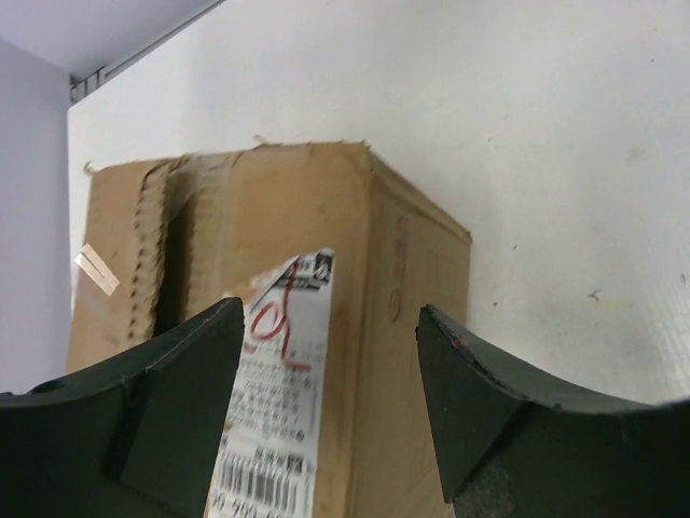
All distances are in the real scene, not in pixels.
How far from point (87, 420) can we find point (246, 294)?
11.9 cm

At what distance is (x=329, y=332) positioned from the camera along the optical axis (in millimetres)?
159

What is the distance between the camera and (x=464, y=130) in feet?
1.110

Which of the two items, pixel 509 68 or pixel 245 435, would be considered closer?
pixel 245 435

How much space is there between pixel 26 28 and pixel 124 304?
588 millimetres

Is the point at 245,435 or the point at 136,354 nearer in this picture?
the point at 136,354

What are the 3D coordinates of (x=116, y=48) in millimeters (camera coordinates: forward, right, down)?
(596, -321, -307)

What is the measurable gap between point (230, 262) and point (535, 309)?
0.219 m

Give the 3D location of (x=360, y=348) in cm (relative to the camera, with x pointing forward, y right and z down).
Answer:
(15.5, 0.7, 3.1)

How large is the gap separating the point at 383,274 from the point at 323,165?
0.162 ft

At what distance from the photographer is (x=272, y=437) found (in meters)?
0.167

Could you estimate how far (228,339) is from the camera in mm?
133

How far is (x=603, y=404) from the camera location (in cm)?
6.5

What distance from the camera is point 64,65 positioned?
0.630 metres

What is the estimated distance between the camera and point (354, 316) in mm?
156

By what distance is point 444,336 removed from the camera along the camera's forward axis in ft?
0.360

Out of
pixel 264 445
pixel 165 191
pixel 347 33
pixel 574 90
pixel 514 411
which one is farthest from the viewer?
pixel 347 33

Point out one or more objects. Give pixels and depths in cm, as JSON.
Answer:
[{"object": "white printed label", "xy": [283, 400], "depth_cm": 16.6}]
